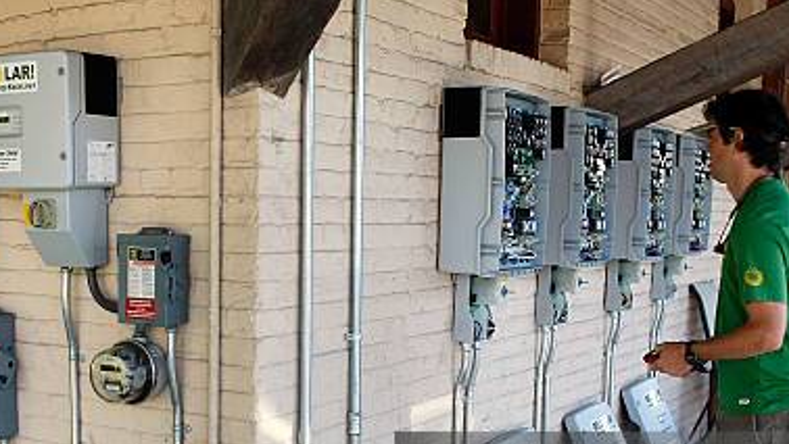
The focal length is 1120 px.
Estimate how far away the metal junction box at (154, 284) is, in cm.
342.8
